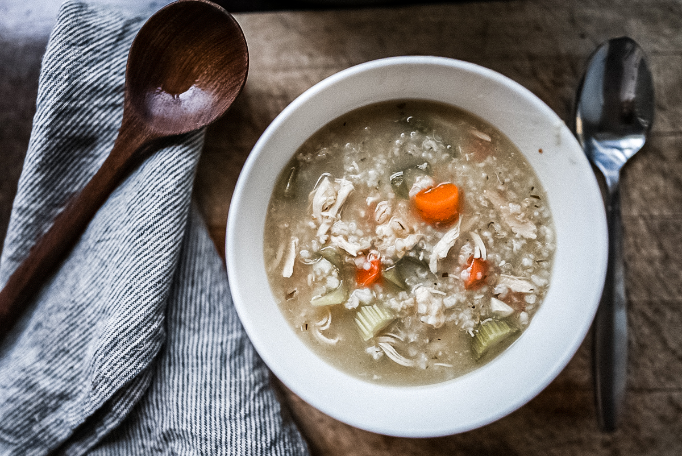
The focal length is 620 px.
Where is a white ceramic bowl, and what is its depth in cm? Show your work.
Pixel: (545, 324)
Edges: (373, 431), (482, 67)
Apparent size = √((482 - 373)² + (431 - 67)²) = 380 px
True size ≈ 16.8 cm
Distance = focal length × true size / apparent size = 620 × 16.8 / 380 = 27.4 cm
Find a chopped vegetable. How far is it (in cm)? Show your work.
Pixel: (439, 203)
Edges: (416, 208), (459, 198)
Apparent size = √((459 - 416)² + (208 - 198)²) = 44 px
True size ≈ 2.0 cm
Distance = focal length × true size / apparent size = 620 × 2.0 / 44 = 28.2 cm
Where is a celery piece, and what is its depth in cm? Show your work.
Pixel: (490, 336)
Edges: (471, 350), (507, 323)
Apparent size = √((507 - 471)² + (350 - 323)²) = 45 px
True size ≈ 2.0 cm
Distance = focal length × true size / apparent size = 620 × 2.0 / 45 = 27.6 cm
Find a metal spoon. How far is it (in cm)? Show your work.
Pixel: (608, 152)
Edges: (608, 430), (616, 40)
Apparent size = √((616 - 608)² + (430 - 40)²) = 390 px
True size ≈ 18.8 cm
Distance = focal length × true size / apparent size = 620 × 18.8 / 390 = 29.9 cm
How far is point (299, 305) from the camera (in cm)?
28.8
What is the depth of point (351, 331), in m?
0.283
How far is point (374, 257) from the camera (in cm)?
27.9
